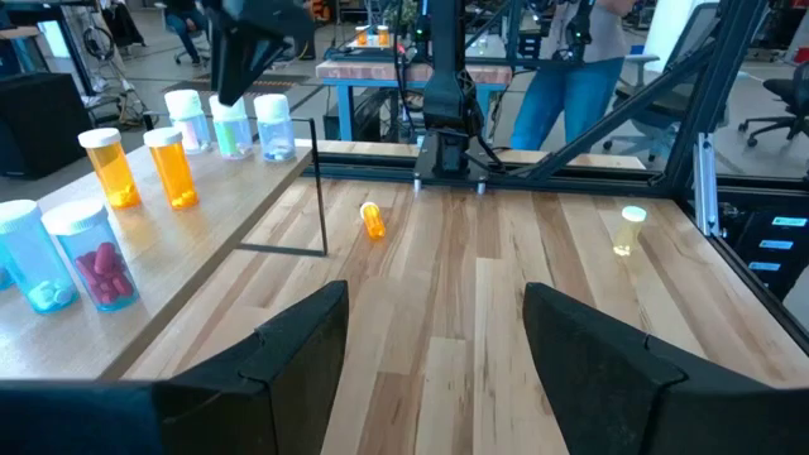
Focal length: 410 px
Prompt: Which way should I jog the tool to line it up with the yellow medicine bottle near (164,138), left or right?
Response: Left.

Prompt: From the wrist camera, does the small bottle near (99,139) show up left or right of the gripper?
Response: Left.

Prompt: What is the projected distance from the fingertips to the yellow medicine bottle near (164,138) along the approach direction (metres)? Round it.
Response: About 0.22 metres.

